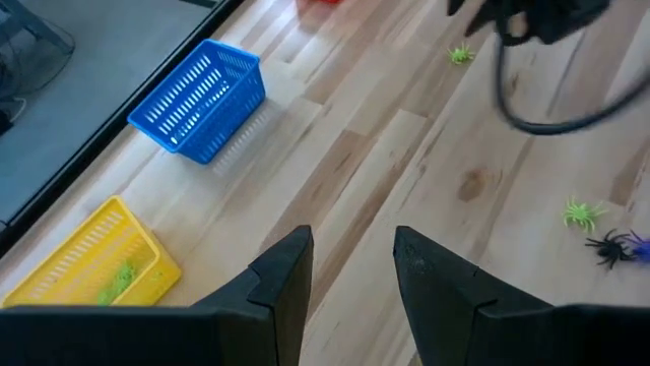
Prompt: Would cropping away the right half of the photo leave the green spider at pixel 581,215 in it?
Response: No.

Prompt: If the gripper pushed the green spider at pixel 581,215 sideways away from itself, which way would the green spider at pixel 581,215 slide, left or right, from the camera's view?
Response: Right.

